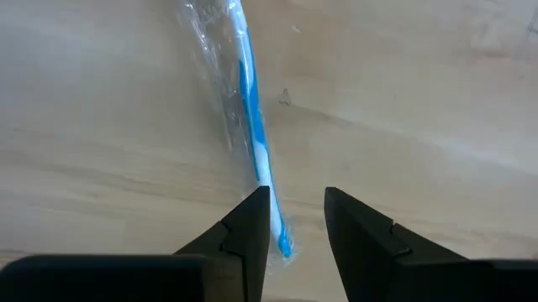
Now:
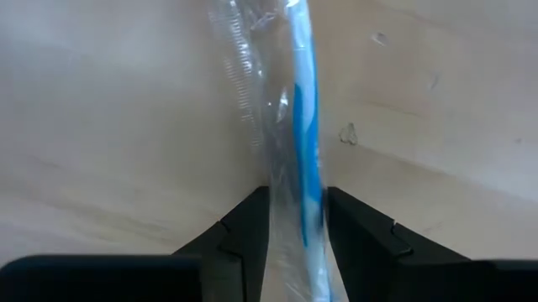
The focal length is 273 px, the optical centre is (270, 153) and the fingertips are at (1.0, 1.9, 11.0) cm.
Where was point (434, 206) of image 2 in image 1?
[346, 146]
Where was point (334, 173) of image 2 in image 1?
[276, 128]
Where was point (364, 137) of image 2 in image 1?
[296, 98]
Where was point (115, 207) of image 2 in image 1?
[109, 166]
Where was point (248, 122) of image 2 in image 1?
[208, 90]
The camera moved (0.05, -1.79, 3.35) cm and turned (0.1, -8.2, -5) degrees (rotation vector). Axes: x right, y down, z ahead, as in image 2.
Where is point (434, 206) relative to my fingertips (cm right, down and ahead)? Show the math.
In image 1: (346, 146)
Lens distortion: small
Without the rotation = (346, 146) rotated by (-0.1, 8.2, 5) degrees = (390, 155)
Disparity in y = 155 − 206 = -51 px
Pixels from centre = 155 − 153 = 2 px
Depth = (focal length × move down − pixels from centre × move ahead) / disparity = (273 × (-1.79) − 2 × 3.35) / (-51) = (-488.67 − 6.7) / (-51) = -495.37 / (-51) = 9.7 cm
Right of the camera = (x − centre x) × depth / focal length = (434 − 270) × 9.7 / 273 = 5.8 cm
Down from the camera = (y − centre y) × depth / focal length = (206 − 153) × 9.7 / 273 = 1.9 cm
Offset = (right, down, depth) − fingertips = (5.8, 1.9, 9.7) − (1.0, 1.9, 11.0) = (4.8, 0.0, -1.3) cm
Would the fingertips close on that exact spot? maybe
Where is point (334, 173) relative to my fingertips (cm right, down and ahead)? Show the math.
In image 1: (276, 128)
Lens distortion: small
Without the rotation = (276, 128) rotated by (-0.1, 8.2, 5) degrees = (318, 130)
Disparity in y = 130 − 173 = -43 px
Pixels from centre = 130 − 153 = -23 px
Depth = (focal length × move down − pixels from centre × move ahead) / disparity = (273 × (-1.79) − (-23) × 3.35) / (-43) = (-488.67 − (-77.05)) / (-43) = -411.62 / (-43) = 9.6 cm
Right of the camera = (x − centre x) × depth / focal length = (334 − 270) × 9.6 / 273 = 2.3 cm
Down from the camera = (y − centre y) × depth / focal length = (173 − 153) × 9.6 / 273 = 0.7 cm
Offset = (right, down, depth) − fingertips = (2.3, 0.7, 9.6) − (1.0, 1.9, 11.0) = (1.3, -1.2, -1.4) cm
Would the fingertips close on that exact spot? maybe
